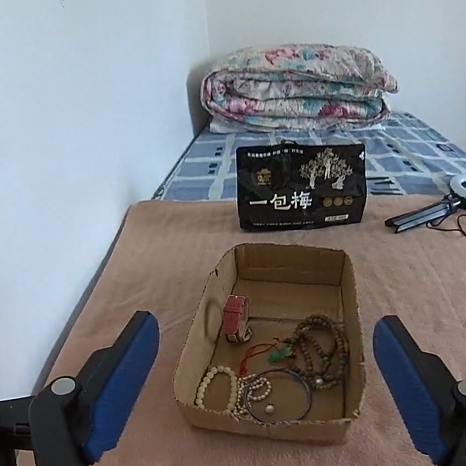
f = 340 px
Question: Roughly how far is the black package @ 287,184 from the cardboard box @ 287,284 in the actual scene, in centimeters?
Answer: 18.9 centimeters

